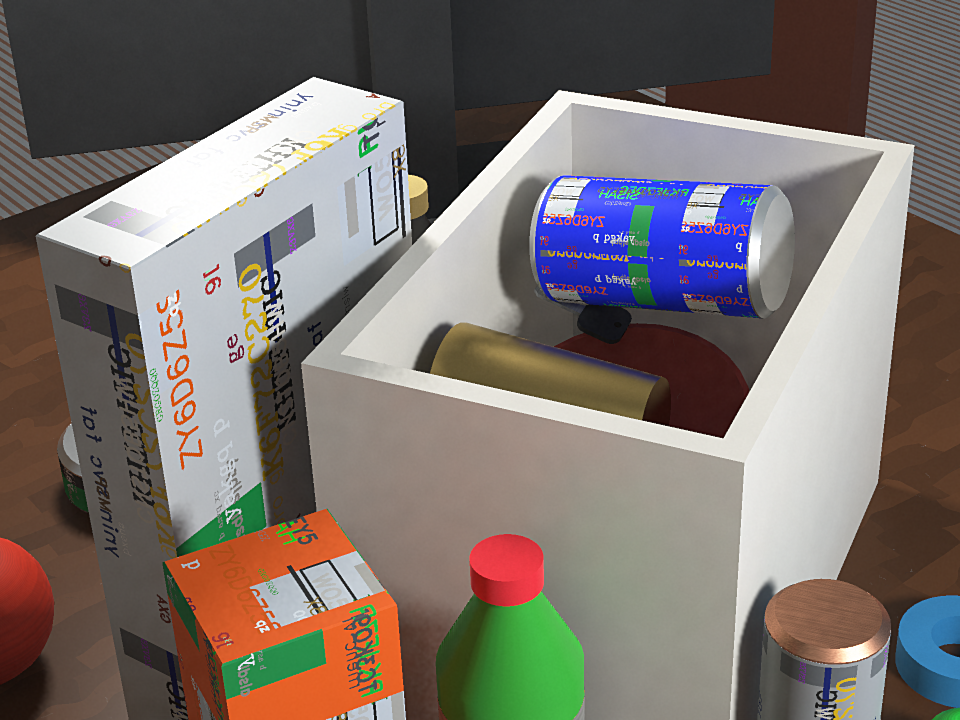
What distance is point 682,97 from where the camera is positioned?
91.17 inches

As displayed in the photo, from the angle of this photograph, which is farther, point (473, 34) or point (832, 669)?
point (473, 34)

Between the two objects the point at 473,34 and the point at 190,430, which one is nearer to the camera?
the point at 190,430

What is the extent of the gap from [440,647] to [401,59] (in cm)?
59.8

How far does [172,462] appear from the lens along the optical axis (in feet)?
2.575

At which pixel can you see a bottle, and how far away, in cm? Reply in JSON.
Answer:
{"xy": [509, 643], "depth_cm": 72.8}

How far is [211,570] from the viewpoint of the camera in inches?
27.75

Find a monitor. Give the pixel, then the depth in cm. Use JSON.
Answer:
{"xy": [369, 45], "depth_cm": 127.5}

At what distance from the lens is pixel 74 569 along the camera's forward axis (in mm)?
1016

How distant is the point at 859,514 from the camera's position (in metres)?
1.017

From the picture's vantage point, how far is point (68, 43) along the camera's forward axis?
1.231 m

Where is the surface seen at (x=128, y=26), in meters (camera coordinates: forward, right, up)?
(1.233, -0.241, 0.229)

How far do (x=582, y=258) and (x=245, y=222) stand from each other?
0.197 meters

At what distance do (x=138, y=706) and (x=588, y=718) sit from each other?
0.754ft

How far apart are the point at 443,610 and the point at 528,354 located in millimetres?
127

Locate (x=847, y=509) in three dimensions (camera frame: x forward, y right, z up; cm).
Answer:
(97.4, 19.9, -8.1)

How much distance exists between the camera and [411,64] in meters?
1.260

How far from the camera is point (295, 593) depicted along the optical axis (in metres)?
0.692

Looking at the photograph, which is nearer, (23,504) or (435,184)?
(23,504)
